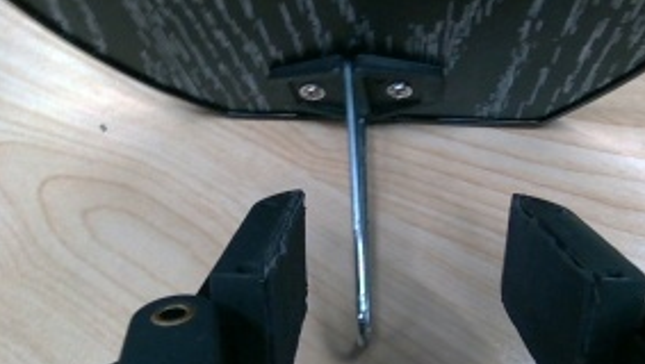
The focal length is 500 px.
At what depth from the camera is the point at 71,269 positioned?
0.140m

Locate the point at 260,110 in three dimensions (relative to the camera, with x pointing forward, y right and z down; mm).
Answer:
(161, -19, -22)

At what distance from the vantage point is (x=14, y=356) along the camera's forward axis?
127mm

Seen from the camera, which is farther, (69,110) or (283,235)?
(69,110)

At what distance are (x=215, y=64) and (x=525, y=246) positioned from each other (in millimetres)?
88

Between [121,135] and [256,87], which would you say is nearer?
[256,87]

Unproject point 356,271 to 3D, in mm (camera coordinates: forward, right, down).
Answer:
(119, 8, 22)

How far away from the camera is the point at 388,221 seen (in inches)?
5.32

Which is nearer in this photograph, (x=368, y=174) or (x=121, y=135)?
(x=368, y=174)

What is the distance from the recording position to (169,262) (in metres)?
0.137

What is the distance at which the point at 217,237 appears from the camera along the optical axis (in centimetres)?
14.0

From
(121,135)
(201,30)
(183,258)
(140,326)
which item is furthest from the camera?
(121,135)

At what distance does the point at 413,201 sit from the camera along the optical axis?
0.138 meters

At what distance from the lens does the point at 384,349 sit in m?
0.114

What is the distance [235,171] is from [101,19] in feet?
0.183

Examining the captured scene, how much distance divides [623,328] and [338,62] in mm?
81

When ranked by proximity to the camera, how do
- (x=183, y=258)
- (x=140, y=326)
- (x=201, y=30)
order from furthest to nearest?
(x=183, y=258) → (x=201, y=30) → (x=140, y=326)

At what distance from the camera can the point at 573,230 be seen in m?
0.078

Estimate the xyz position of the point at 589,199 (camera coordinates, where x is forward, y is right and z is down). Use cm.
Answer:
(13.0, 7.3, 0.5)

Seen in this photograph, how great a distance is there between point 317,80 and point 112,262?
2.96 inches

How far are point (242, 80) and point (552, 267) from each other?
0.312 ft

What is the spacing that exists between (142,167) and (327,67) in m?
0.074

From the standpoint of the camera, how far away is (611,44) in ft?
0.327
